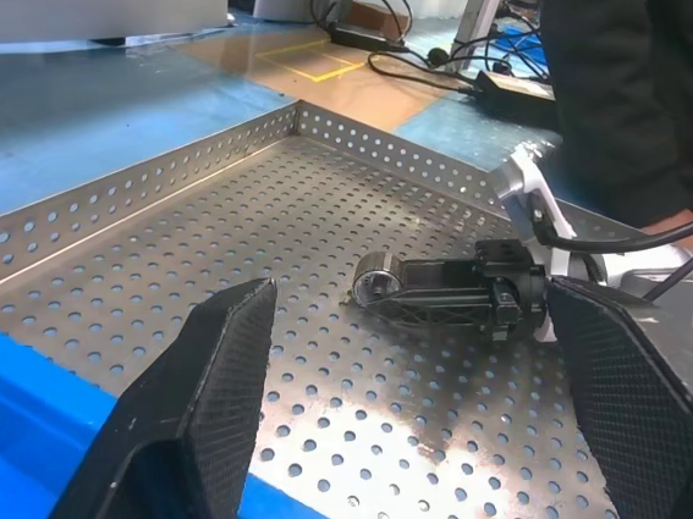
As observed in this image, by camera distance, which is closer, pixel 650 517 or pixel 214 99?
pixel 650 517

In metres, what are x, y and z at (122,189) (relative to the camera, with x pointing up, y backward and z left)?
(0.049, -0.335, 0.156)

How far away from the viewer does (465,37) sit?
903mm

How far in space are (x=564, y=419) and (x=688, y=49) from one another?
0.440 metres

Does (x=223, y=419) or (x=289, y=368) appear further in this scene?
(x=289, y=368)

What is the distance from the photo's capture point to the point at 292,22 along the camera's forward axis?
99.3 centimetres

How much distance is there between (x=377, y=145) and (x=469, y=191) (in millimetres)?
108

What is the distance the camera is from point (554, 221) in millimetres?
269

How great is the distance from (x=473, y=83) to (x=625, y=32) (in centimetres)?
44.6

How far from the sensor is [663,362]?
0.067 meters

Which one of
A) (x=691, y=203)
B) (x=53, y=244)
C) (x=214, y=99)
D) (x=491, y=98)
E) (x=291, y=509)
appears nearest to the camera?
(x=291, y=509)

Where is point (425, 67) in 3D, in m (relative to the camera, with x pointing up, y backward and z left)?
(0.383, -0.938, -0.159)

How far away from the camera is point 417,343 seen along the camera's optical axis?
0.984ft

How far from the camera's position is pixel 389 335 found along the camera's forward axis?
301 mm

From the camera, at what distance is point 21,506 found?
176 millimetres

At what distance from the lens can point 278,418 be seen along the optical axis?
238mm

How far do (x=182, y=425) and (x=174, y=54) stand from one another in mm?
709

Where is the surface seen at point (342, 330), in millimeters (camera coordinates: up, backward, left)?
(-43, -297, 2)

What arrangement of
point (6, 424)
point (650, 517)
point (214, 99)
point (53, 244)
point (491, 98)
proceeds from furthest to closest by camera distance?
1. point (491, 98)
2. point (214, 99)
3. point (53, 244)
4. point (6, 424)
5. point (650, 517)

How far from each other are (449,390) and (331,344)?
0.072 meters

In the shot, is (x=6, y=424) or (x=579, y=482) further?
(x=579, y=482)

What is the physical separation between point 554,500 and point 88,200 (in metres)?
0.321

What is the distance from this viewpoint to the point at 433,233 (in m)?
0.418
